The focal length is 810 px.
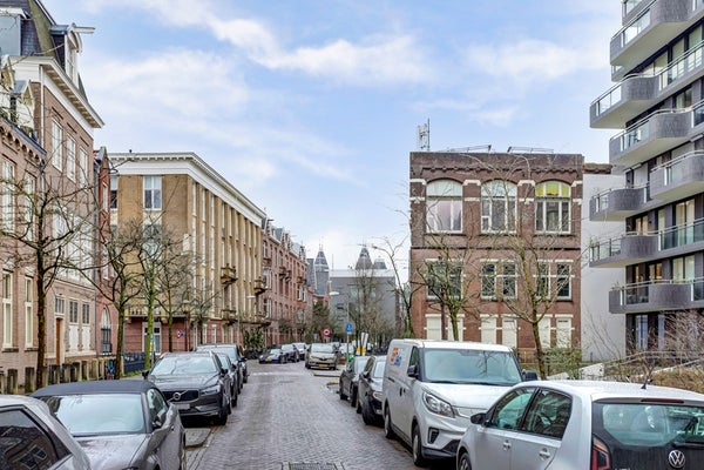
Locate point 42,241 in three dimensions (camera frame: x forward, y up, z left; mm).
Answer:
(15500, -124, 5922)

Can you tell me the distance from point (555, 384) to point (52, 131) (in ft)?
103

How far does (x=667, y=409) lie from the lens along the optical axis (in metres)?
6.20

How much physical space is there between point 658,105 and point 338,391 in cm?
2012

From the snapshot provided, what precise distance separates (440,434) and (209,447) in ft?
15.7

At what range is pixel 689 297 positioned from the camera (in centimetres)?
3319

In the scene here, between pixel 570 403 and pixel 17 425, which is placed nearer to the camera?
pixel 17 425

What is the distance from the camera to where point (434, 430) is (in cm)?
1147

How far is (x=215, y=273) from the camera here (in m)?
69.9

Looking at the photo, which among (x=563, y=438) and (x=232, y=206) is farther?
(x=232, y=206)

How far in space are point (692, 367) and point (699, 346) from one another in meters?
0.57

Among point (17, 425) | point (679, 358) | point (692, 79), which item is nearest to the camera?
point (17, 425)

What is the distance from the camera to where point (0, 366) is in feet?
88.7

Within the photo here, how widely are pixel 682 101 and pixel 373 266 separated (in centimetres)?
3420

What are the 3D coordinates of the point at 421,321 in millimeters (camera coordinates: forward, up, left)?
(49000, -5222, -4227)

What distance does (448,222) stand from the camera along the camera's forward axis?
49.0 meters

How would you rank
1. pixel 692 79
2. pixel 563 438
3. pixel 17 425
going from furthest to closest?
pixel 692 79 → pixel 563 438 → pixel 17 425

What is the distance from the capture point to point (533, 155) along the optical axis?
49.2 meters

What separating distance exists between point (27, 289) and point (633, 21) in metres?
27.9

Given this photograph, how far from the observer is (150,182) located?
62438 mm

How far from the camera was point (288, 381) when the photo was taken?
3731 cm

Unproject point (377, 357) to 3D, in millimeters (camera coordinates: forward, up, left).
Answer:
(19578, -2966, -610)
